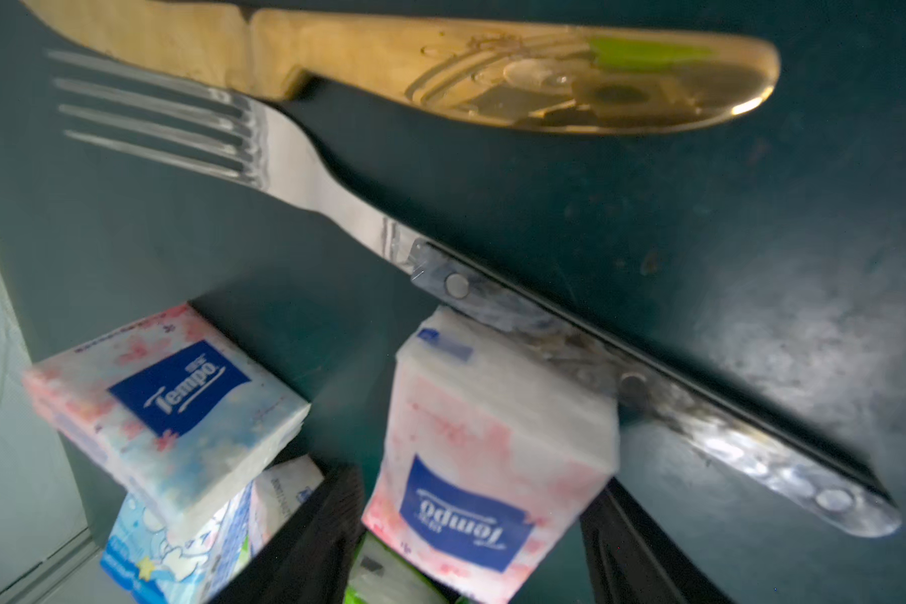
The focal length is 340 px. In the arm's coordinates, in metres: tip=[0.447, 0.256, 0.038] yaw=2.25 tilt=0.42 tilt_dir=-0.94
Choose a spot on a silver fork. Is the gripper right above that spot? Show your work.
Silver fork: at (281, 168)
Spot straight below the gripper: (476, 492)
Gap right in the picture ≈ -0.069 m
Gap up in the picture ≈ 0.075 m
Picture right, in the arm's axes = (cos(yaw), sin(yaw)) = (cos(2.25), sin(2.25)) = (-0.628, 0.778)
Picture up, in the arm's axes = (-sin(yaw), cos(yaw)) = (-0.778, -0.628)
Move = gap right · picture right + gap up · picture up = -0.069 · (-0.628, 0.778) + 0.075 · (-0.778, -0.628) = (-0.015, -0.101) m
Goal = tip + move = (0.447, 0.256) + (-0.015, -0.101) = (0.432, 0.155) m
Length of the move = √((-0.015)² + (-0.101)²) = 0.102 m
Lined up (within 0.02 m)? 0.102 ≥ 0.02, so no
